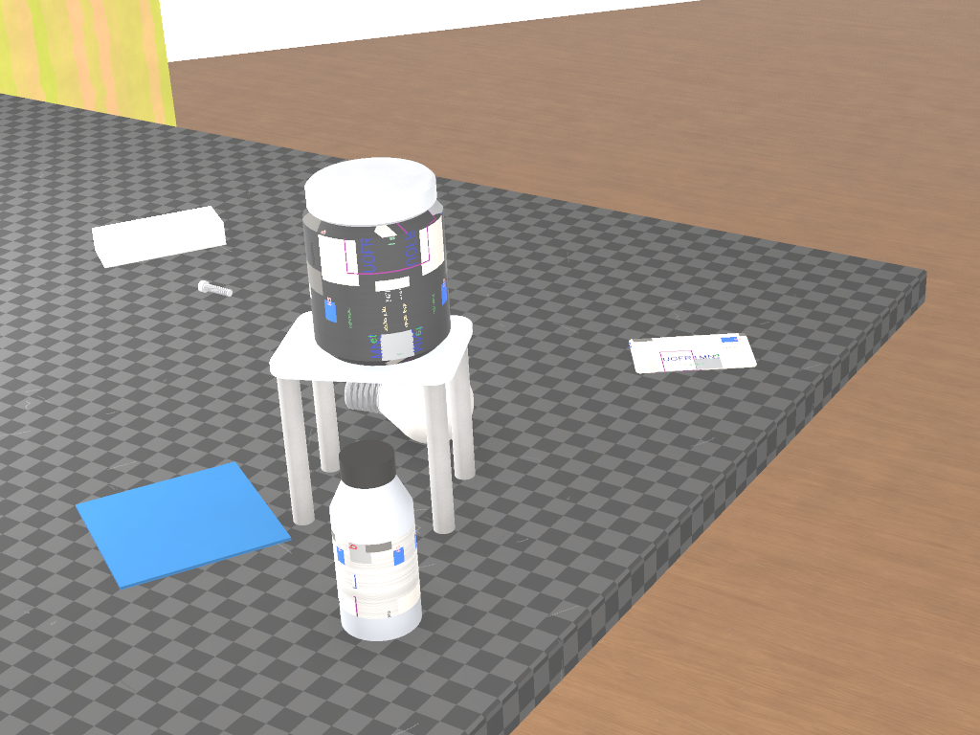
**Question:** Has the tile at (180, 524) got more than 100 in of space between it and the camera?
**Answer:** No

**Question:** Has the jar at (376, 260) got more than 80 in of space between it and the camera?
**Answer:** No

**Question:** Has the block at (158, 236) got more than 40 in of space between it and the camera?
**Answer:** Yes

